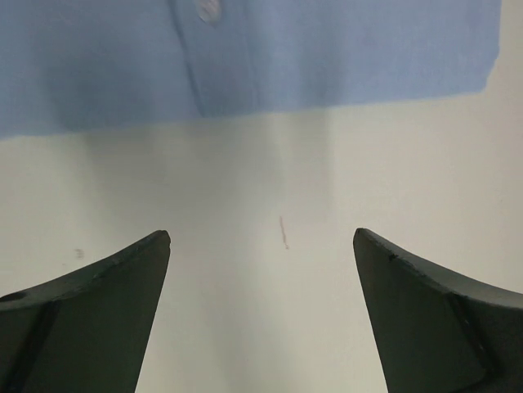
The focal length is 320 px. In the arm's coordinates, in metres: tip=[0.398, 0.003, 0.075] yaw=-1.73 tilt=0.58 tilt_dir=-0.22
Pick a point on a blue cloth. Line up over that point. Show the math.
Blue cloth: at (86, 65)
Where the gripper would land: (259, 197)
Gap right in the picture: about -0.092 m
Gap up in the picture: about 0.078 m
Picture right, in the arm's axes = (cos(yaw), sin(yaw)) = (cos(-1.73), sin(-1.73)) = (-0.159, -0.987)
Picture up, in the arm's axes = (-sin(yaw), cos(yaw)) = (0.987, -0.159)
Move = gap right * picture right + gap up * picture up = -0.092 * (-0.159, -0.987) + 0.078 * (0.987, -0.159) = (0.092, 0.078) m
Goal = tip + move = (0.398, 0.003) + (0.092, 0.078) = (0.490, 0.081) m
Distance to move = sqrt(0.092^2 + 0.078^2) = 0.121 m
Lined up already (within 0.02 m)? 0.121 >= 0.02, so no
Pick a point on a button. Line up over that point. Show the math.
Button: at (207, 14)
Where the gripper would land: (259, 197)
Gap right in the picture: about -0.024 m
Gap up in the picture: about 0.101 m
Picture right, in the arm's axes = (cos(yaw), sin(yaw)) = (cos(-1.73), sin(-1.73)) = (-0.159, -0.987)
Picture up, in the arm's axes = (-sin(yaw), cos(yaw)) = (0.987, -0.159)
Move = gap right * picture right + gap up * picture up = -0.024 * (-0.159, -0.987) + 0.101 * (0.987, -0.159) = (0.104, 0.008) m
Goal = tip + move = (0.398, 0.003) + (0.104, 0.008) = (0.502, 0.011) m
Distance to move = sqrt(0.104^2 + 0.008^2) = 0.104 m
Lined up already (within 0.02 m)? 0.104 >= 0.02, so no
